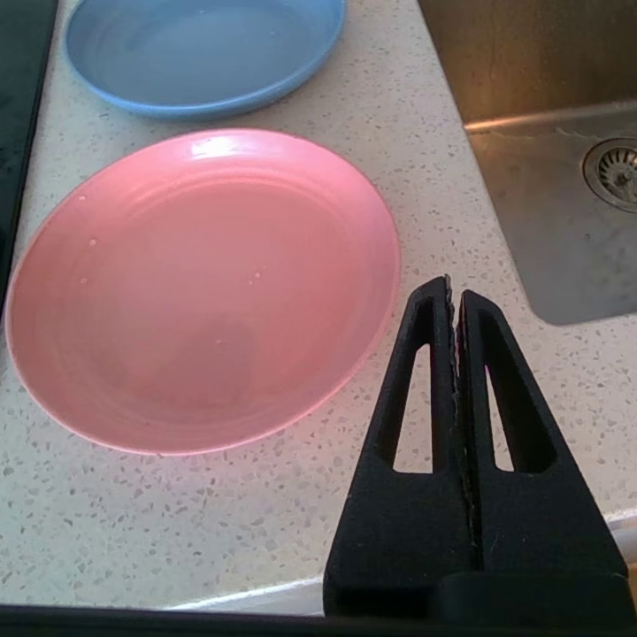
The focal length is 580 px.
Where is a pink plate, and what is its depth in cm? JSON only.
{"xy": [203, 288], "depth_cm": 31.5}
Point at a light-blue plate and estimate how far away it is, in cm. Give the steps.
Pixel: (180, 58)
Endpoints: (68, 59), (326, 59)
Apparent size = 326 − 68 = 258 px
Actual size ≈ 17.2 cm
Depth = focal length × actual size / apparent size = 580 × 17.2 / 258 = 38.7 cm
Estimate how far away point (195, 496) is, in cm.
26.4
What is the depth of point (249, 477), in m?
0.268
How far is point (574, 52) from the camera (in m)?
0.652
